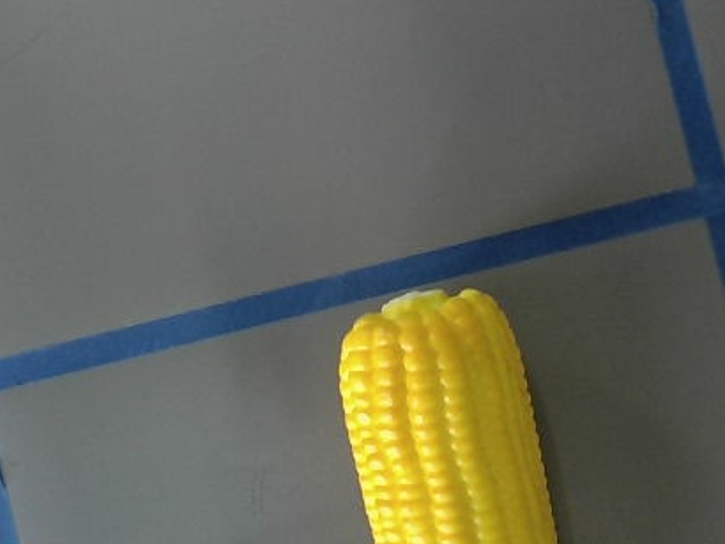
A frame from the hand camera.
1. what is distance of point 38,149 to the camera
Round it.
25 cm
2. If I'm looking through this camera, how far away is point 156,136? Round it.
25 cm
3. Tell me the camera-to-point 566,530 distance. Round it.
25 cm
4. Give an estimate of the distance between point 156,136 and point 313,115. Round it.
5 cm
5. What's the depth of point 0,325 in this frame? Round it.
25 cm
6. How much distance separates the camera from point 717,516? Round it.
25 cm
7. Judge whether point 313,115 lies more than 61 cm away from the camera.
nope
